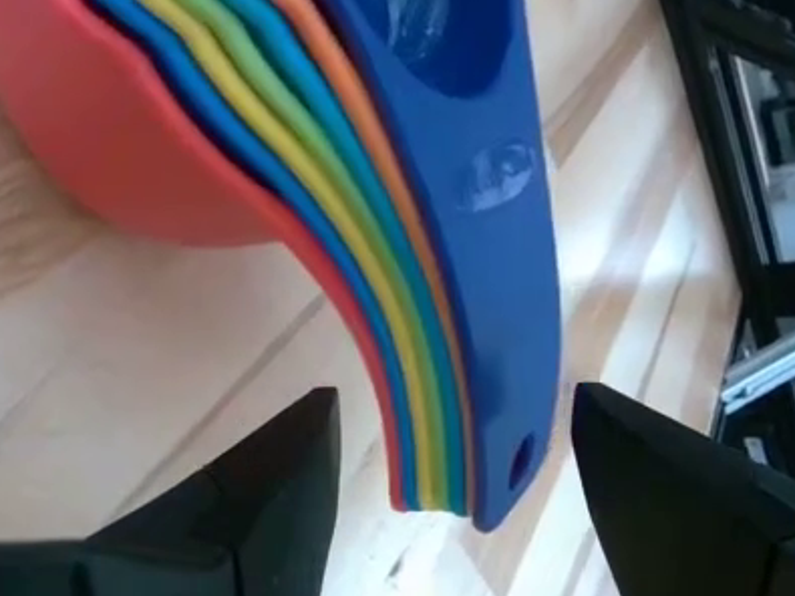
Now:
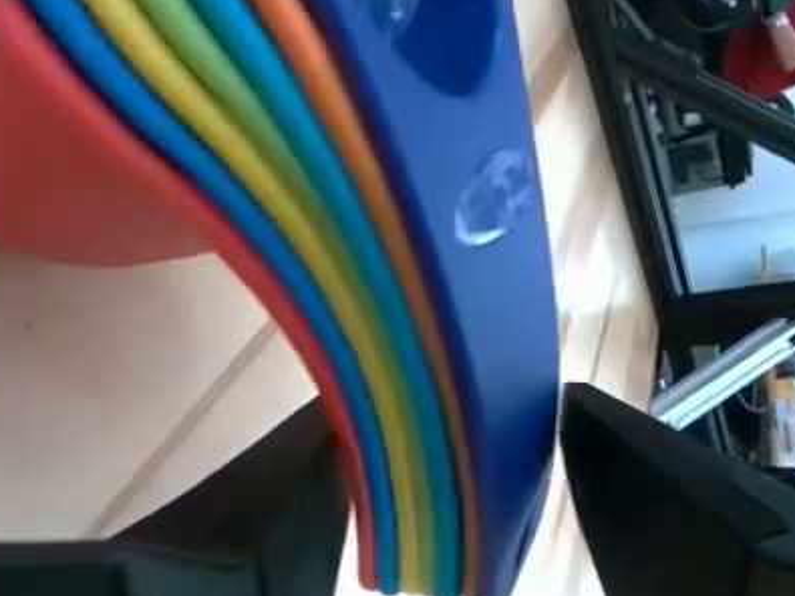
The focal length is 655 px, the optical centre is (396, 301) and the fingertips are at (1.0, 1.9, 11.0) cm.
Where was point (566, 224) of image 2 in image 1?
[638, 191]
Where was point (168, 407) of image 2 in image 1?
[254, 342]
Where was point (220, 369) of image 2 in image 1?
[303, 306]
